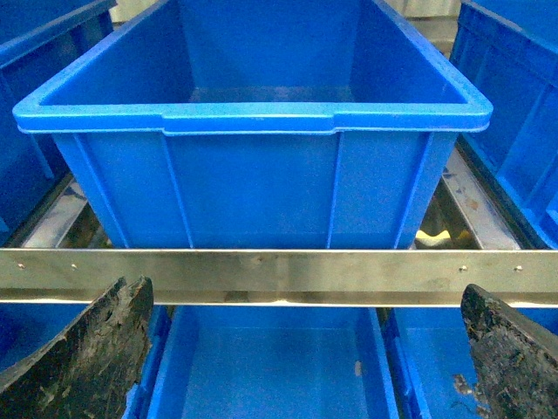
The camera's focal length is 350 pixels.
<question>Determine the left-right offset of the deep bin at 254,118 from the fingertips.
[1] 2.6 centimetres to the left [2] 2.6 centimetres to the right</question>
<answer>1</answer>
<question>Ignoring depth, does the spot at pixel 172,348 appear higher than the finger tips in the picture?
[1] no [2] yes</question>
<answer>1</answer>
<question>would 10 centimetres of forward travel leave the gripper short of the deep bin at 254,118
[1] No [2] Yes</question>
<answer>2</answer>
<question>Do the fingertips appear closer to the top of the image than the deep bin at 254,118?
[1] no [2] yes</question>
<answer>1</answer>
